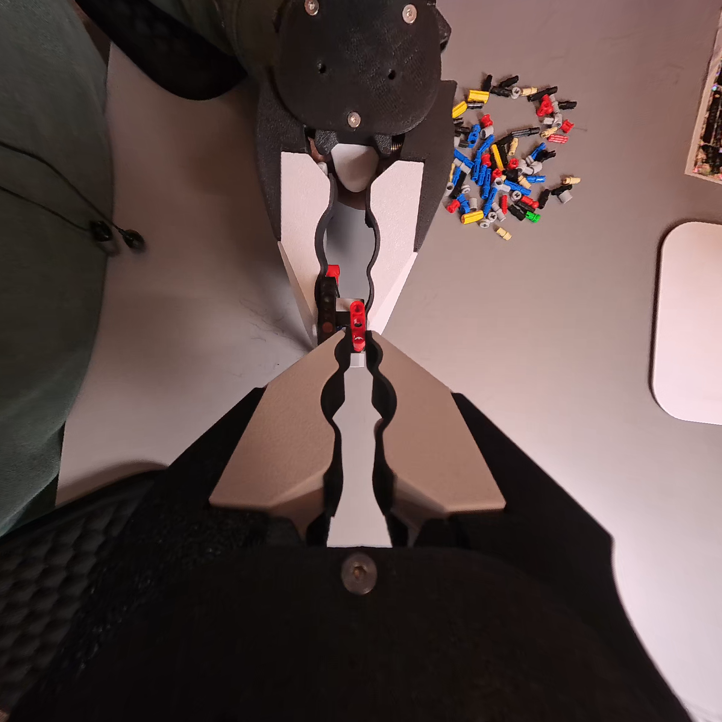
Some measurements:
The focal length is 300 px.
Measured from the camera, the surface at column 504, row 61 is 26.4 centimeters away.
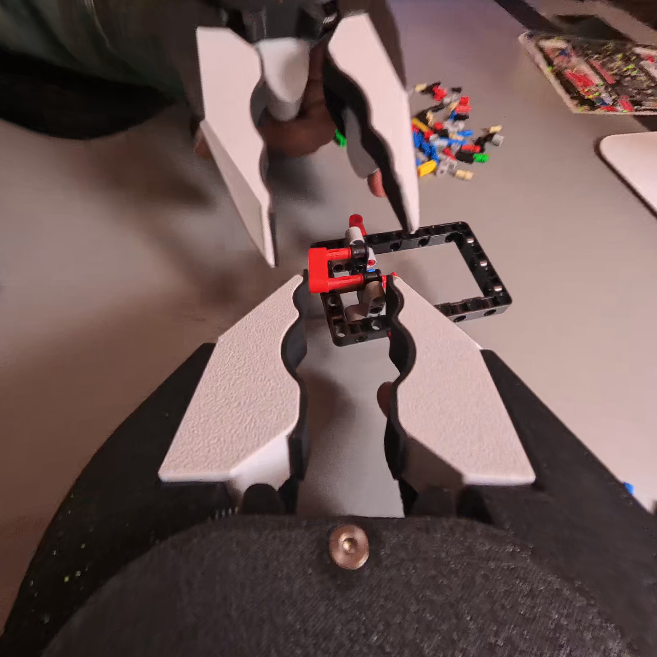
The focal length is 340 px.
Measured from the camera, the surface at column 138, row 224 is 21.8 centimeters away.
